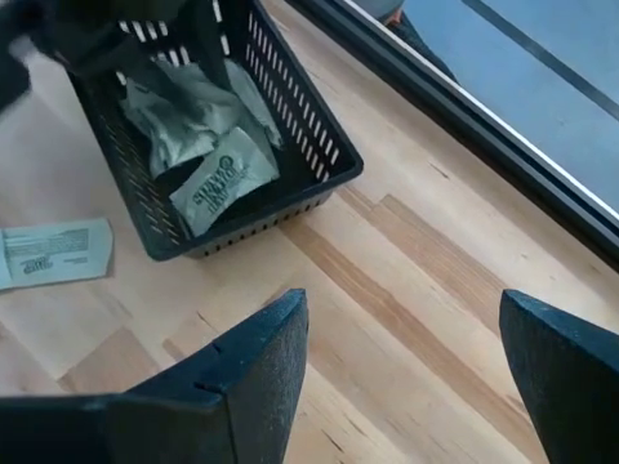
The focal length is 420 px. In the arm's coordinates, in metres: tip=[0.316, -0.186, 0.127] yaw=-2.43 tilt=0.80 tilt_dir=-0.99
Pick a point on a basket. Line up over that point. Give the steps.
Basket: at (319, 159)
Going straight down, the gripper lands at: (358, 369)
Offset right in the picture ≈ -0.029 m
Offset up in the picture ≈ 0.117 m
Picture right, in the arm's axes = (cos(yaw), sin(yaw)) = (cos(-2.43), sin(-2.43)) = (-0.757, -0.653)
Picture up, in the arm's axes = (-sin(yaw), cos(yaw)) = (0.653, -0.757)
Move = offset right × picture right + offset up × picture up = -0.029 × (-0.757, -0.653) + 0.117 × (0.653, -0.757) = (0.098, -0.070) m
New position = tip + move = (0.316, -0.186) + (0.098, -0.070) = (0.414, -0.256) m
Distance to move = √(0.098² + (-0.070)²) = 0.120 m
Lined up already (within 0.02 m)? 0.120 ≥ 0.02, so no
